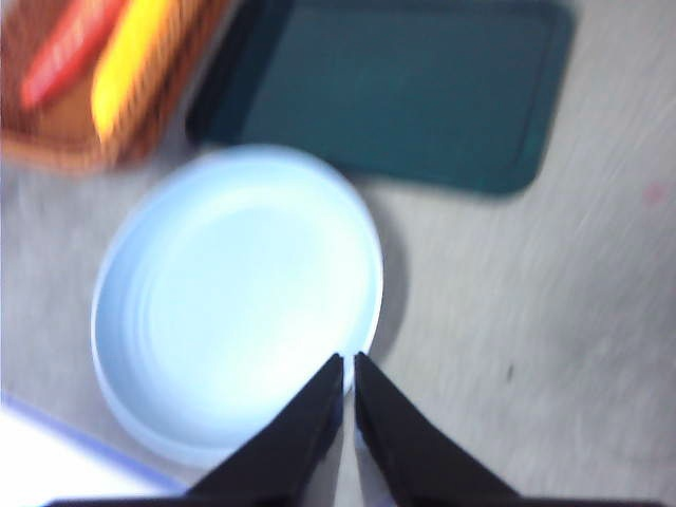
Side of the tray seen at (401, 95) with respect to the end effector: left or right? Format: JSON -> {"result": "right"}
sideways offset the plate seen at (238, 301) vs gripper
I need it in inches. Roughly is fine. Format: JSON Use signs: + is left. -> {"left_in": 3}
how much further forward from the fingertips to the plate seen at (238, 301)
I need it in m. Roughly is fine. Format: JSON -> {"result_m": 0.18}
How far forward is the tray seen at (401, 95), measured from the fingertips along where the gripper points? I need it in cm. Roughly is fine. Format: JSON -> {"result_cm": 24}
